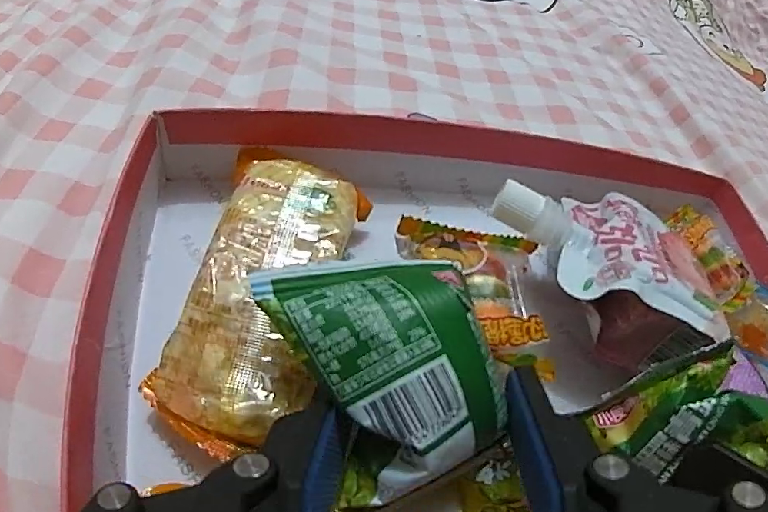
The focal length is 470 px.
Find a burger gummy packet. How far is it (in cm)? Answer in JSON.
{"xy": [391, 335], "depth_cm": 9.7}
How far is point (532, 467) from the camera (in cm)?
8.9
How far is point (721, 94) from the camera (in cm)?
47.8
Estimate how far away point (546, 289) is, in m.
0.177
